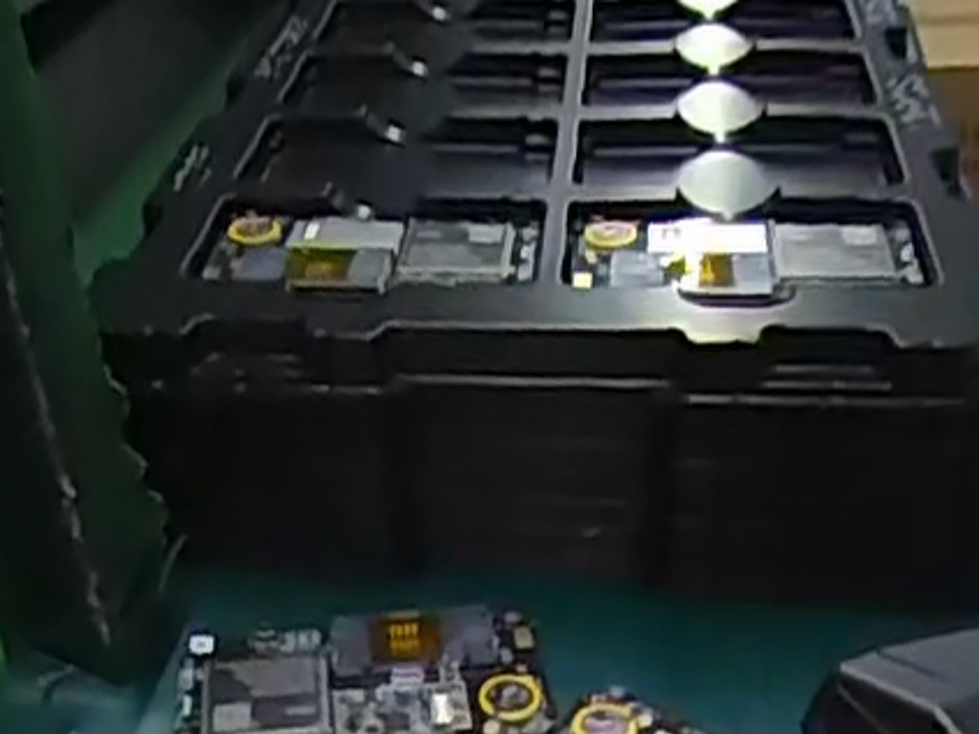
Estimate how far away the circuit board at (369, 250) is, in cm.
52.7
